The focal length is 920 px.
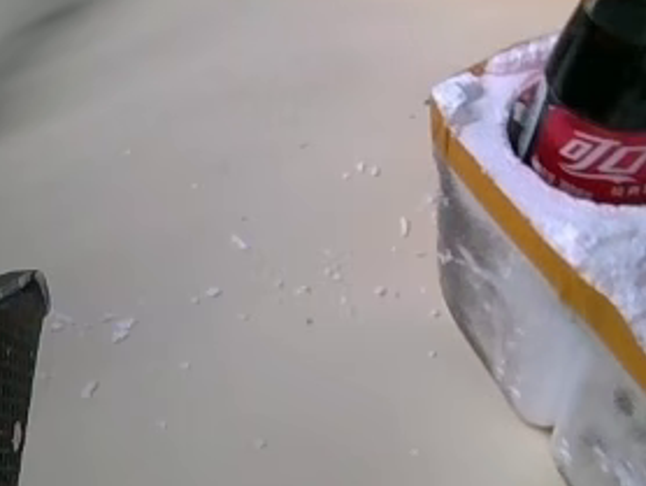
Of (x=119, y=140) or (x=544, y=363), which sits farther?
(x=119, y=140)

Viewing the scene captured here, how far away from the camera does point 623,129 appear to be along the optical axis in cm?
27.5

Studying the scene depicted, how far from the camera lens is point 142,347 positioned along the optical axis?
1.200 ft

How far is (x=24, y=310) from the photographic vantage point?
0.092 m

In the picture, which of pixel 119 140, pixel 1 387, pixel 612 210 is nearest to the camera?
pixel 1 387

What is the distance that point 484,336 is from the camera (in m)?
0.337

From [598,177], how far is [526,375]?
0.240 feet

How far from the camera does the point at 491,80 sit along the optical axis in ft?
1.042

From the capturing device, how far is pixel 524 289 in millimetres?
296

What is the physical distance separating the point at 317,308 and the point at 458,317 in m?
0.060

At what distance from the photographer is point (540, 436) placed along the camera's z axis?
13.42 inches

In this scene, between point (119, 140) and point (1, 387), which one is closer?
point (1, 387)

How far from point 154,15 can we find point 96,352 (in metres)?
0.226

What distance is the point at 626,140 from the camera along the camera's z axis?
277 millimetres

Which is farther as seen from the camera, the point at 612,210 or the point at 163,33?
the point at 163,33

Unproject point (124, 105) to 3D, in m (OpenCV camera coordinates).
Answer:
(-0.101, -0.070, 0.461)

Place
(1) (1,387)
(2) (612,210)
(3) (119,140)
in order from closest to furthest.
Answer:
(1) (1,387)
(2) (612,210)
(3) (119,140)

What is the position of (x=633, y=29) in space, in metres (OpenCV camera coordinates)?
(0.085, -0.059, 0.261)

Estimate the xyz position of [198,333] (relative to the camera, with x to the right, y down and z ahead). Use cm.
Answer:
(-5.1, 3.7, 37.1)

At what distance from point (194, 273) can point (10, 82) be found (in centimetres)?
16.9

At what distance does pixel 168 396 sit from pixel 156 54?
0.214m

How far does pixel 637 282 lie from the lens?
26.3cm

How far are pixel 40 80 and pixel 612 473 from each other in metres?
0.340
